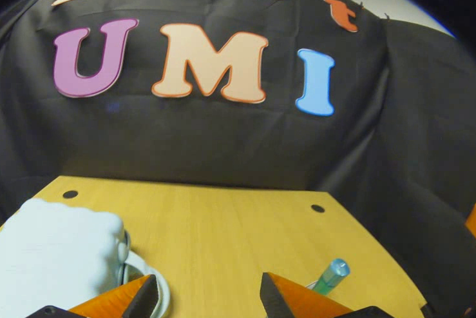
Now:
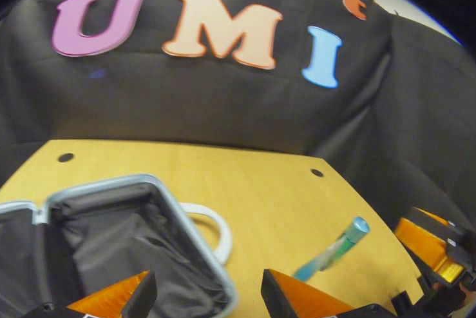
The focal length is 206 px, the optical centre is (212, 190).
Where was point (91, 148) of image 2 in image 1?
[94, 186]
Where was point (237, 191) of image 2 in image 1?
[227, 232]
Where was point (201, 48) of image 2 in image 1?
[189, 87]
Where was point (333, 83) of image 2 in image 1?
[329, 110]
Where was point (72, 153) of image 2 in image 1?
[76, 190]
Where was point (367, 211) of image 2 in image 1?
[372, 245]
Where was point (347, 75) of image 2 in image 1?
[344, 98]
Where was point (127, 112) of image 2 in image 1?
[126, 153]
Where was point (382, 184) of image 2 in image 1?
[390, 211]
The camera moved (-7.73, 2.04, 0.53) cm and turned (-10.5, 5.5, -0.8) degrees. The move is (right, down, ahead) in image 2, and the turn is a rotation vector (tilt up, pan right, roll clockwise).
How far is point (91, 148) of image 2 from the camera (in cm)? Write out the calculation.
Match in image 1: (94, 186)
Lens distortion: too large to triangulate
Depth by eye ~ 57.1 cm
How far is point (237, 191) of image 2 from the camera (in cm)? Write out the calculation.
Match in image 1: (227, 232)
Lens distortion: too large to triangulate
Depth by eye ~ 51.7 cm
